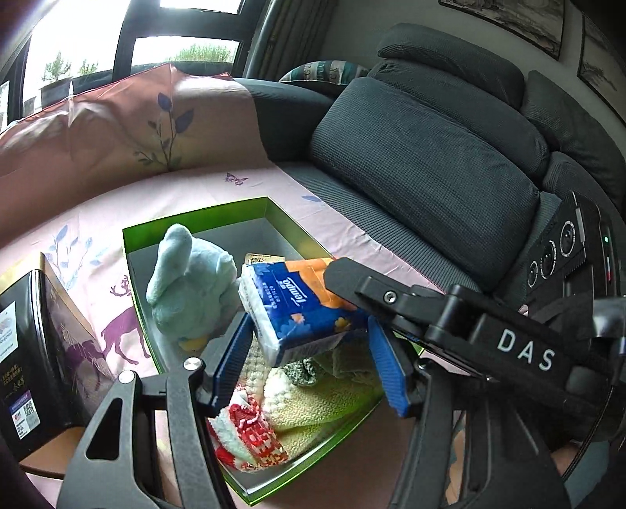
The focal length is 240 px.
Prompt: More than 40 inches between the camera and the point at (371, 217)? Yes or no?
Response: no

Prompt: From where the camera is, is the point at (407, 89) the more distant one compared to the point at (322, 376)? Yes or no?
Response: yes

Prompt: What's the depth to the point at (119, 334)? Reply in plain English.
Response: Somewhere near 7.1 inches.

